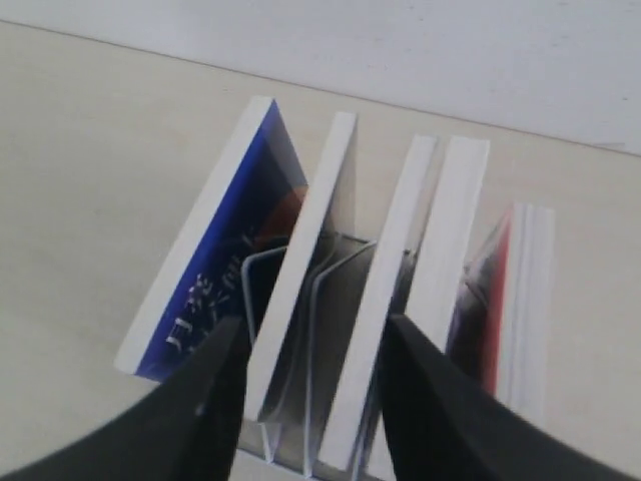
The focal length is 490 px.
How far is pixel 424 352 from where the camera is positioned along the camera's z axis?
9.8 centimetres

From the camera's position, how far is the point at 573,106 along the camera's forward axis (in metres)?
0.411

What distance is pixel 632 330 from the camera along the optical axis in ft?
1.236

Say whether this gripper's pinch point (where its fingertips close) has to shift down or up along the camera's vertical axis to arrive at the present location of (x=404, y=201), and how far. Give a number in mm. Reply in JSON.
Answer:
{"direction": "up", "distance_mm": 40}

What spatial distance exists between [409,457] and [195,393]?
4.4 cm

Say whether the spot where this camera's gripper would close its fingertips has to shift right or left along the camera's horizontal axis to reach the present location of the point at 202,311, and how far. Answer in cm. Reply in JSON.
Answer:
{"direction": "left", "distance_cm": 5.5}

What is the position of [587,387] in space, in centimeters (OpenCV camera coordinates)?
(19.6, 12.2, 36.5)

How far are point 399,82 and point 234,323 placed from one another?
0.390 metres

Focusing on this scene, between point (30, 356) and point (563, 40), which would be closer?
point (563, 40)

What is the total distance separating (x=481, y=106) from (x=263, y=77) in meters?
0.222

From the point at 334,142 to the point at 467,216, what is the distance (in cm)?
7.1

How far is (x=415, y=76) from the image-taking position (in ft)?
1.452

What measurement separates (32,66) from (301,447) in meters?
0.506

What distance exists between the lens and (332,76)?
48.4 cm

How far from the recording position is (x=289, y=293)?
0.206 meters

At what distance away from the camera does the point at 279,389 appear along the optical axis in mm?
214

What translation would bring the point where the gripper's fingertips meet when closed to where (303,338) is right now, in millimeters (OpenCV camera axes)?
(-7, 26, 121)

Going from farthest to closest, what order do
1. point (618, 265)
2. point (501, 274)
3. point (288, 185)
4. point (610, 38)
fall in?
point (618, 265) > point (610, 38) > point (288, 185) > point (501, 274)

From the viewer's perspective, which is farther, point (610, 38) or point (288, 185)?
point (610, 38)

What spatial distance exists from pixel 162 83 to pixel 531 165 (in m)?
0.382

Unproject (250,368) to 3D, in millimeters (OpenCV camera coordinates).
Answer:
(-27, 58, 195)

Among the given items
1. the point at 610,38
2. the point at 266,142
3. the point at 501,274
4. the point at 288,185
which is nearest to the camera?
the point at 501,274

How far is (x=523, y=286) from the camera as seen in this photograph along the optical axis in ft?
0.638

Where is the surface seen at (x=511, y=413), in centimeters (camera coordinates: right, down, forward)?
(3.1, 3.1, 7.9)

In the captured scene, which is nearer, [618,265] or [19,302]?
[618,265]

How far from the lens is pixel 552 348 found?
0.379 meters

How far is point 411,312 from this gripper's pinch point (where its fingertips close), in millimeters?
83
